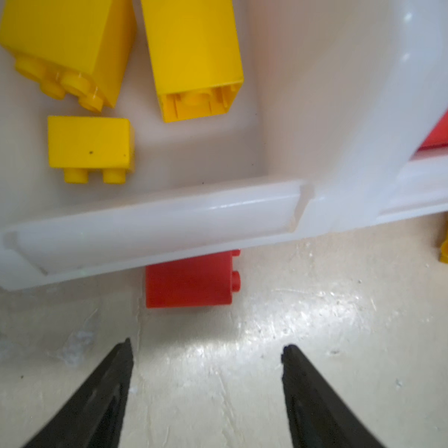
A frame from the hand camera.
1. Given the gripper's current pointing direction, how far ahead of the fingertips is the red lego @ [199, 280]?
roughly 2.3 centimeters
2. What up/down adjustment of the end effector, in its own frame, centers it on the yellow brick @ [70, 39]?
10.0 centimeters up
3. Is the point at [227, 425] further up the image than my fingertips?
no
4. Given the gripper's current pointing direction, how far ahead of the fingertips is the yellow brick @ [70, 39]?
roughly 3.8 centimeters
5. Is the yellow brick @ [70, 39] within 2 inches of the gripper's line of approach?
no
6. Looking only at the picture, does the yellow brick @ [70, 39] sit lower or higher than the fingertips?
higher
